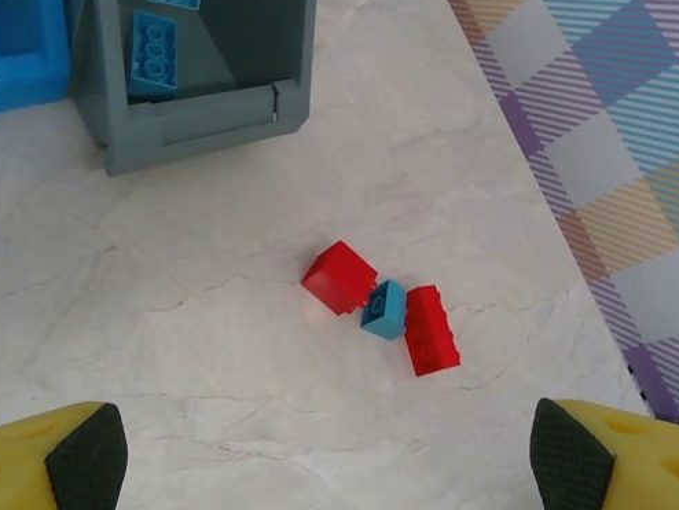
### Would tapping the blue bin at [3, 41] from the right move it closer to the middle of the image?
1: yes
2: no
2: no

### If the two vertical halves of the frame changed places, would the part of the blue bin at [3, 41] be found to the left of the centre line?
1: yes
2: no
2: no

